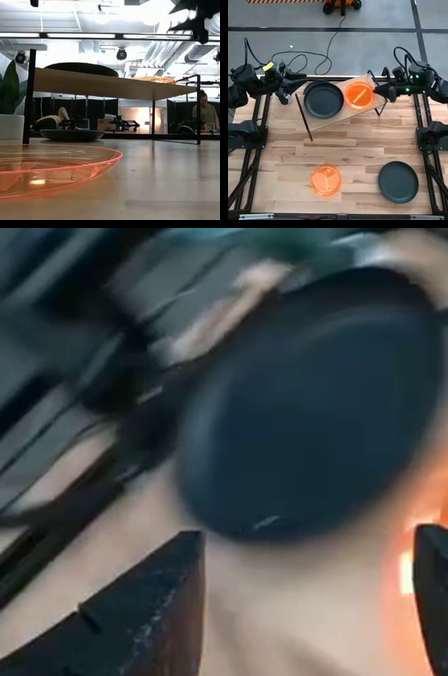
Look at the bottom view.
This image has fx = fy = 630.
<question>Range to the spot at pixel (375, 255), in millimetres? Answer in a sentence.</question>
<answer>The range from the camera to the spot at pixel (375, 255) is 692 millimeters.</answer>
<question>Determine whether the spot at pixel (427, 622) is positioned farther from the camera than the black plate seen at (327, 416).</question>
<answer>No.</answer>
<question>Does the spot at pixel (253, 530) or the spot at pixel (343, 251) sit farther from the camera? Answer in a sentence.</question>
<answer>Checking the spot at pixel (253, 530) against the spot at pixel (343, 251), the farther from the camera turns out to be the spot at pixel (343, 251).</answer>
<question>In terms of depth, which comes first from the camera: the spot at pixel (282, 464) or the spot at pixel (101, 475)? Answer in a sentence.</question>
<answer>Weighing the spot at pixel (282, 464) against the spot at pixel (101, 475) for camera distance, the nearer is the spot at pixel (282, 464).</answer>
